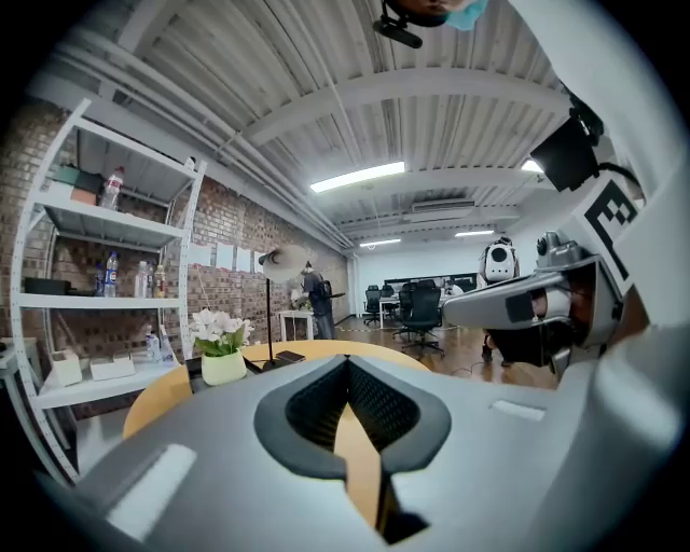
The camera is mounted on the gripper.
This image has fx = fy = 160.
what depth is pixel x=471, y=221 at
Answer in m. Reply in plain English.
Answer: The depth is 3.72 meters.
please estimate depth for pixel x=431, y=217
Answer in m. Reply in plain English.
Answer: I'd say 3.33 meters.
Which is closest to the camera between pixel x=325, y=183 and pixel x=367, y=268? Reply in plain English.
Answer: Pixel x=325, y=183 is nearer the lens.
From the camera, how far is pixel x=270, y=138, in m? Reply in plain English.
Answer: I'd say 1.33 meters.
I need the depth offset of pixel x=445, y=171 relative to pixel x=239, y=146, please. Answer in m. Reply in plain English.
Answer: by 0.83 meters
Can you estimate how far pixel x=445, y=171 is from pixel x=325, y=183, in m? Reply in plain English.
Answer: roughly 2.00 meters
